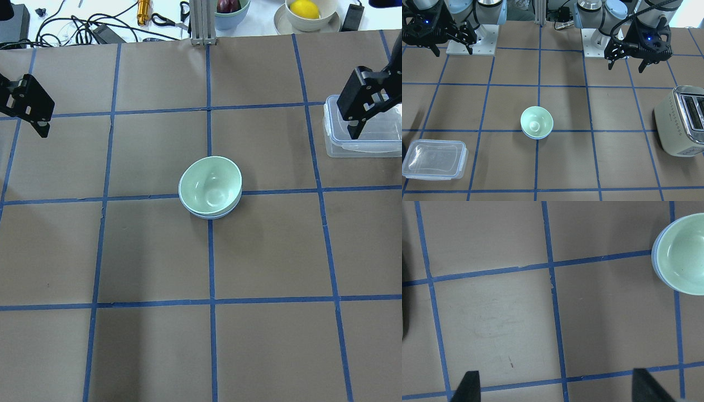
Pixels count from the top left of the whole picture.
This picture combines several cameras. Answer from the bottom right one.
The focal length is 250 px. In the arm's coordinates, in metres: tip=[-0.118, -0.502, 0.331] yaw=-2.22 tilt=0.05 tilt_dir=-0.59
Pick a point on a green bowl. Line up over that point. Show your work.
Green bowl: at (685, 252)
Going straight down, the gripper lands at: (543, 303)
Offset right in the picture ≈ 0.277 m
Offset up in the picture ≈ 0.096 m
Picture right, in the arm's axes = (cos(yaw), sin(yaw)) = (cos(-2.22), sin(-2.22)) = (-0.605, -0.797)
Picture up, in the arm's axes = (-sin(yaw), cos(yaw)) = (0.797, -0.605)
Move = offset right × picture right + offset up × picture up = 0.277 × (-0.605, -0.797) + 0.096 × (0.797, -0.605) = (-0.091, -0.279) m
New position = tip + move = (-0.118, -0.502) + (-0.091, -0.279) = (-0.209, -0.781) m
Distance to move = √((-0.091)² + (-0.279)²) = 0.293 m
Lined up to begin with (within 0.02 m)? 0.293 ≥ 0.02, so no
